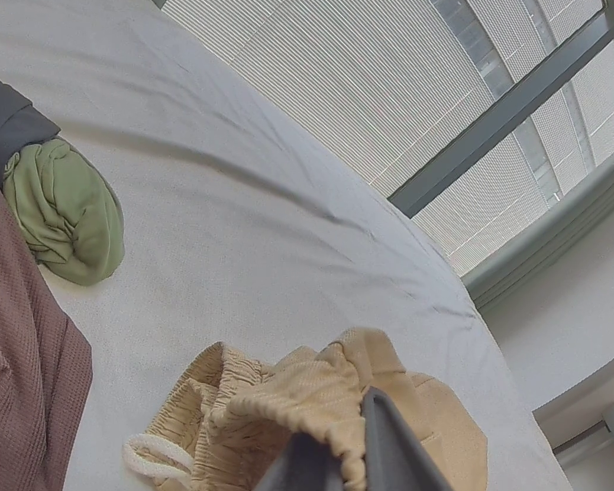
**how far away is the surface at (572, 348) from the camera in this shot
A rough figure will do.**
Approx. 143 centimeters

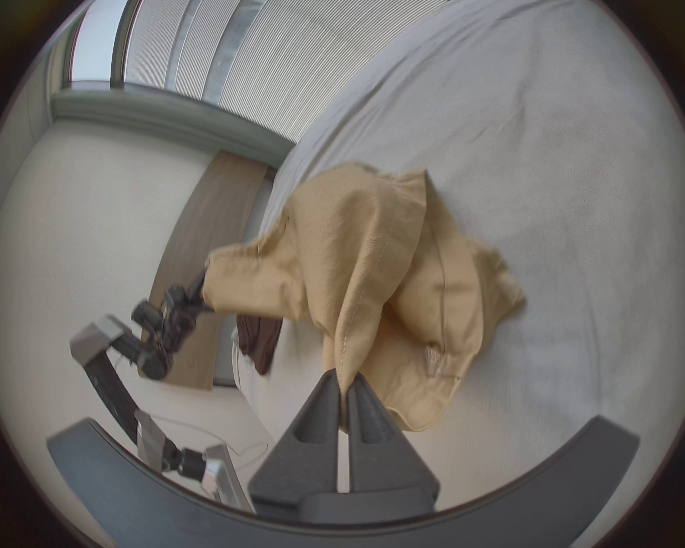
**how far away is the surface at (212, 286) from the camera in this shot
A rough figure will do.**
Approx. 26 centimeters

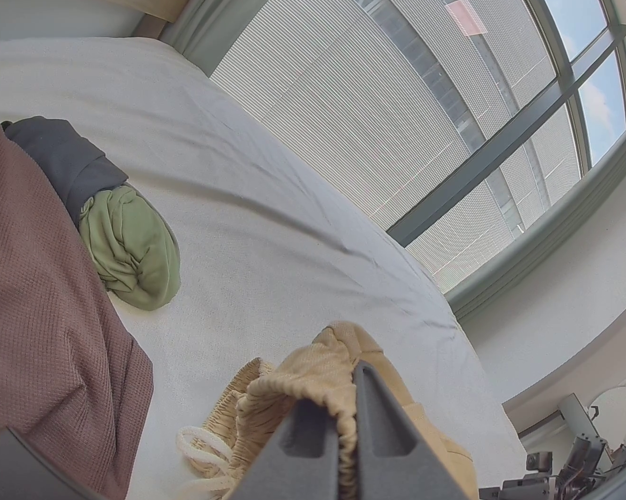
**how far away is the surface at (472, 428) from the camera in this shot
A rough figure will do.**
Approx. 48 centimeters

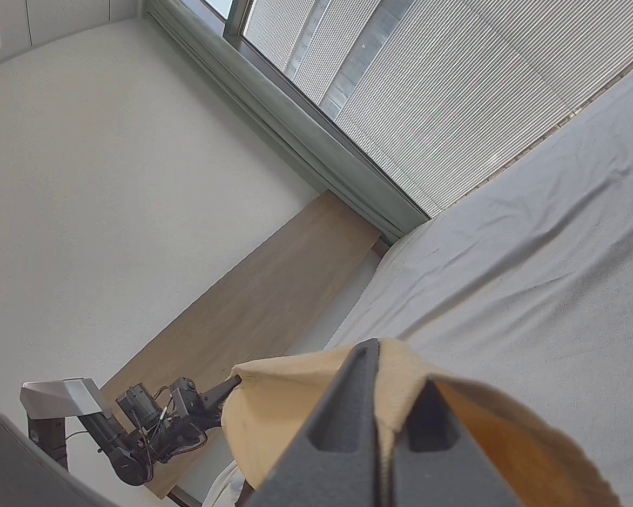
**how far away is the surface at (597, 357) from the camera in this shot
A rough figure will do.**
Approx. 20 centimeters

